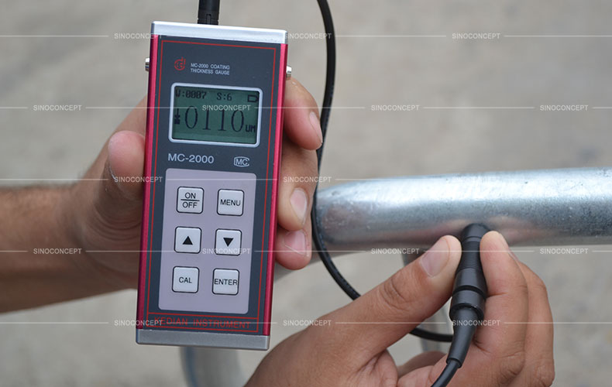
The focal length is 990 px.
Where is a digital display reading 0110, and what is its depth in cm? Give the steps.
Position in the image: (214, 114)
Opposite edges: (172, 111), (259, 118)
Span in pixels = √((259 - 172)² + (118 - 111)²) = 87 px
Real span ≈ 3.4 cm
Distance = focal length × real span / span in pixels = 990 × 3.4 / 87 = 38.7 cm
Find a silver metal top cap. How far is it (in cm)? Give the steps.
Position in the image: (219, 32)
Opposite edges: (151, 28), (286, 37)
Span in pixels = √((286 - 151)² + (37 - 28)²) = 135 px
Real span ≈ 5.2 cm
Distance = focal length × real span / span in pixels = 990 × 5.2 / 135 = 38.1 cm
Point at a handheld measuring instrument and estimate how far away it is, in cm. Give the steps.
Position in the image: (211, 184)
Opposite edges: (201, 344), (220, 26)
Span in pixels = √((220 - 201)² + (344 - 26)²) = 319 px
Real span ≈ 12.4 cm
Distance = focal length × real span / span in pixels = 990 × 12.4 / 319 = 38.5 cm
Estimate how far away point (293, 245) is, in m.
0.390
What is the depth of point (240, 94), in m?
0.384
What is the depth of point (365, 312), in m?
0.372
